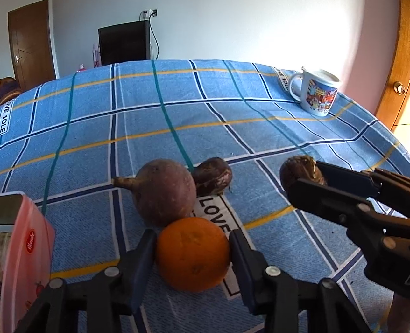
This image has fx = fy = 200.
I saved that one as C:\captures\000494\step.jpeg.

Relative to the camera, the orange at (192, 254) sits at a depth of 0.09 m.
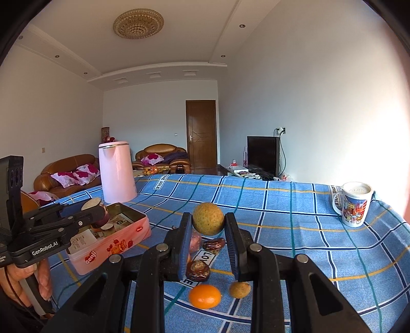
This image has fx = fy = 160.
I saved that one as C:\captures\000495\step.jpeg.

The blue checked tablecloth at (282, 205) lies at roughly 0.41 m from the camera.
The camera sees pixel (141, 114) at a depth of 3.99 m.
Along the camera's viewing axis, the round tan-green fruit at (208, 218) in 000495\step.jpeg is 0.11 m out.
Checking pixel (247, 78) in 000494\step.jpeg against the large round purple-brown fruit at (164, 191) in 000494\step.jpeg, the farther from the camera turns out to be pixel (247, 78) in 000494\step.jpeg.
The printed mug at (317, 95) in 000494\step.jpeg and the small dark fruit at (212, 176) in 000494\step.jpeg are 0.35 m apart.
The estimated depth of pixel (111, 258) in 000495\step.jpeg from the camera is 0.06 m.
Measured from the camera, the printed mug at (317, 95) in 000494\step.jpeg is 0.35 m away.
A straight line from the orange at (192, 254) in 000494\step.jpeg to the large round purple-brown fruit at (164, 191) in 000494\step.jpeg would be 0.04 m long.
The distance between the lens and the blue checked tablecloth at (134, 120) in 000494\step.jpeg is 0.26 m.
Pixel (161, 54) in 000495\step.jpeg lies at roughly 2.51 m from the camera.
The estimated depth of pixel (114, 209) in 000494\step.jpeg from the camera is 0.15 m.
